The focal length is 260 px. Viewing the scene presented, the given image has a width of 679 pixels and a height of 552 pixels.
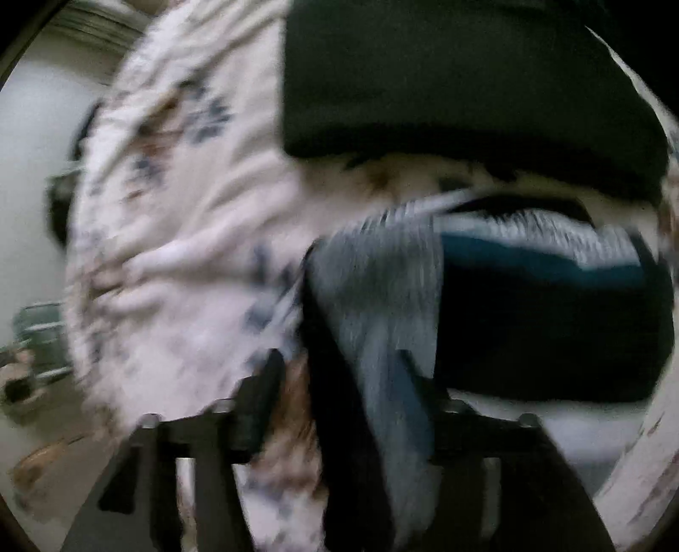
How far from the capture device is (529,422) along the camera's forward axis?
0.062 metres

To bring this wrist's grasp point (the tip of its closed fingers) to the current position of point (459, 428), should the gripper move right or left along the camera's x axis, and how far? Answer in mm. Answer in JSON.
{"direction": "right", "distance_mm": 38}

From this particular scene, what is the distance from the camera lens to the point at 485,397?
4.91 inches

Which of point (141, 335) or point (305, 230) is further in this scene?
point (141, 335)

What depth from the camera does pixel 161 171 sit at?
0.220m

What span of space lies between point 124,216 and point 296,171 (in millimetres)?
271

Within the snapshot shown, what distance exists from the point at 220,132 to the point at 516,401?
301 mm

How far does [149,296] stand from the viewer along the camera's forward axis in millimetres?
229

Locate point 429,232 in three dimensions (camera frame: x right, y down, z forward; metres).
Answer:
(0.048, -0.027, 0.126)

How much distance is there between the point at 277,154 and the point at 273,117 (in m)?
0.036

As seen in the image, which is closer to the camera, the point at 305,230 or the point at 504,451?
the point at 504,451

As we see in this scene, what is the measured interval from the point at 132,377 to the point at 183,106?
1.155 ft

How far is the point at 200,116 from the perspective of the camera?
19.7cm

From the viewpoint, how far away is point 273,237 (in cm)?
17.2

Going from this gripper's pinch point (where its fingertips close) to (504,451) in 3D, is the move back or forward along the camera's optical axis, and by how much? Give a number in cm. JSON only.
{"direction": "back", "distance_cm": 7.5}

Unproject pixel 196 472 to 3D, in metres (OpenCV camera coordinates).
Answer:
(-0.039, 0.051, 0.050)

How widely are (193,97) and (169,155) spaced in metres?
0.076

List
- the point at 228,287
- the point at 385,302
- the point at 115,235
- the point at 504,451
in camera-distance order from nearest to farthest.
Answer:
1. the point at 504,451
2. the point at 385,302
3. the point at 228,287
4. the point at 115,235

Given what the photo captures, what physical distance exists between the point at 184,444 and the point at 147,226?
0.845ft

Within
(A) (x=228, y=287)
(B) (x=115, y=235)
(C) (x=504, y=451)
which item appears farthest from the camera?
(B) (x=115, y=235)

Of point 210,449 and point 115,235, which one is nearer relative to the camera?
point 210,449

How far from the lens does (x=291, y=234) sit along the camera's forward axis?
6.62 inches

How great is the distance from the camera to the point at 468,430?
65 mm

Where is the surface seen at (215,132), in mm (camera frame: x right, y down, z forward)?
(-110, -139, 187)

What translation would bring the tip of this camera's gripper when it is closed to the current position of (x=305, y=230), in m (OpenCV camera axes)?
(-0.021, -0.072, 0.036)

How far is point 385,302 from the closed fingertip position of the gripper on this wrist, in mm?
38

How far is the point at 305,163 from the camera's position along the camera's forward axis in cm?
16.4
